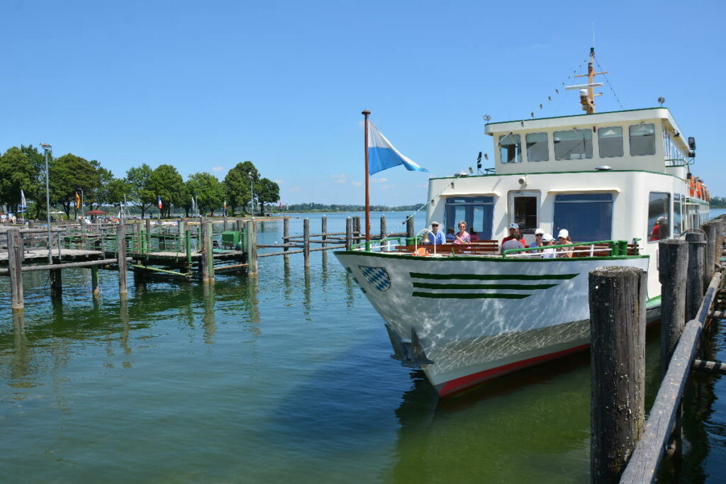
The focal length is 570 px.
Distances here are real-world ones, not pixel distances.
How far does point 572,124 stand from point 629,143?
1.38 meters

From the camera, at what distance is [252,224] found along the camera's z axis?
2481 centimetres

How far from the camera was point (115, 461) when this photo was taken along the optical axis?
7.93 metres

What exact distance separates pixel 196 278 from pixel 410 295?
18964 millimetres

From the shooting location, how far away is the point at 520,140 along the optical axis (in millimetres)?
14094

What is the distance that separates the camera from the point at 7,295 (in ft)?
74.2

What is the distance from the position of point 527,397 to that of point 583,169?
6.10 meters

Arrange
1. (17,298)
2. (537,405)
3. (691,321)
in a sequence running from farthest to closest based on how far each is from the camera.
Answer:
(17,298)
(537,405)
(691,321)

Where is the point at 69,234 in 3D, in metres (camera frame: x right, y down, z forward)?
(-12.88, -0.34, 25.08)

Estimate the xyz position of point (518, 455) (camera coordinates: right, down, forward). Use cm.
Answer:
(216, 296, 791)

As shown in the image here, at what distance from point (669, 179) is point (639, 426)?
9.85 metres

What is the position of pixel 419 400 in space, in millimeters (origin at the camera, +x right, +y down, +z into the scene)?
(991, 2781, 10039)

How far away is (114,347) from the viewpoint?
14.1 m

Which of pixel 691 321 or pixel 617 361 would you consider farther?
pixel 691 321

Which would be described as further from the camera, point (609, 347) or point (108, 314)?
point (108, 314)

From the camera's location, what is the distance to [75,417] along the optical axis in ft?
31.2

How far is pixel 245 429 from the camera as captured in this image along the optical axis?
8906 mm

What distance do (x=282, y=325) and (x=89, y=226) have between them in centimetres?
3597

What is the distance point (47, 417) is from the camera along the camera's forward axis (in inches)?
376

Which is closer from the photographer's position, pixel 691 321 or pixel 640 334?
pixel 640 334

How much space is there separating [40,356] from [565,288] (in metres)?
11.8

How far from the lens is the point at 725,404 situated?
9328 millimetres

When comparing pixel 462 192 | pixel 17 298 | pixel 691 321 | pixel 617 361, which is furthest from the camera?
pixel 17 298
